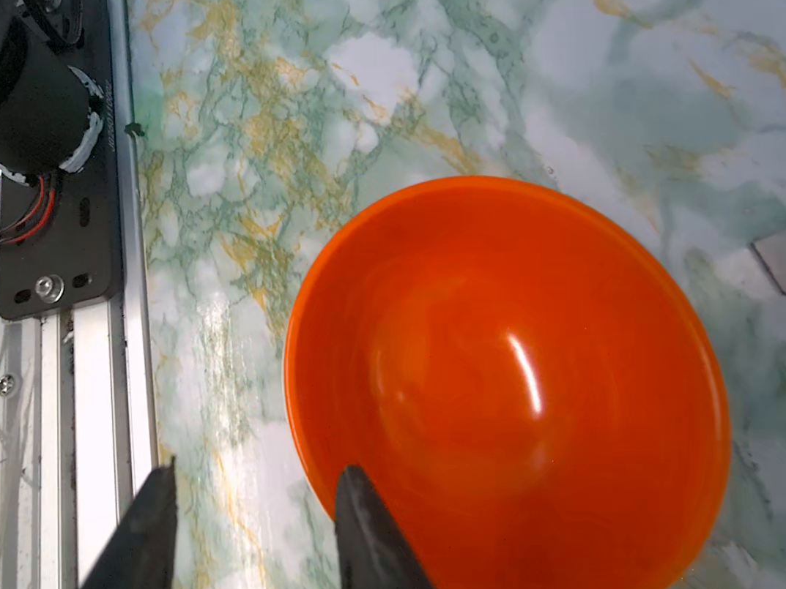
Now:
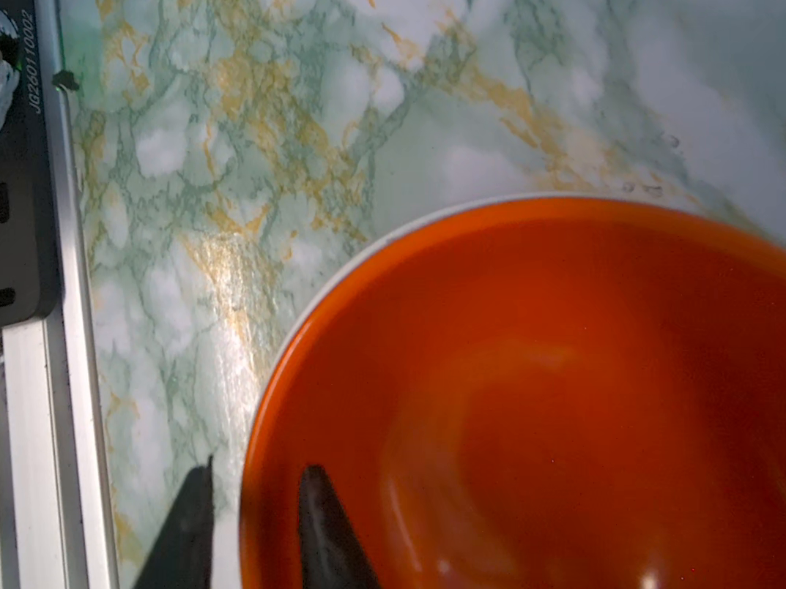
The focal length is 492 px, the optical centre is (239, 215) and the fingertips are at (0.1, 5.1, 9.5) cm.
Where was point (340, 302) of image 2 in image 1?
[335, 248]
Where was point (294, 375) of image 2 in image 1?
[305, 304]
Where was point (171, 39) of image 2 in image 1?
[215, 103]
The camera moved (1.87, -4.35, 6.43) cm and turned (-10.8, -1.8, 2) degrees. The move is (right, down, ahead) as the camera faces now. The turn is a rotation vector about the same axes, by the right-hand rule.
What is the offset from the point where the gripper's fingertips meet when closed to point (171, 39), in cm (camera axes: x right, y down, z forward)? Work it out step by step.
Match in image 1: (215, 103)
Lens distortion: small
Corrected for the turn = (215, 103) rotated by (10.8, 1.8, -2) degrees = (224, 1)
Disparity in x = 224 - 171 = 53 px
Pixels from centre = 224 - 239 = -15 px
Depth = (focal length · move right - pixels from centre · move ahead) / disparity = (492 · 1.87 - (-15) · 6.43) / 53 = (920.04 - (-96.45)) / 53 = 1016.49 / 53 = 19.2 cm
Right of the camera ≈ -2.7 cm
Down from the camera ≈ -6.4 cm
Offset = (right, down, depth) - fingertips = (-2.7, -6.4, 19.2) - (0.1, 5.1, 9.5) = (-2.8, -11.5, 9.7) cm
Between the fingers? no
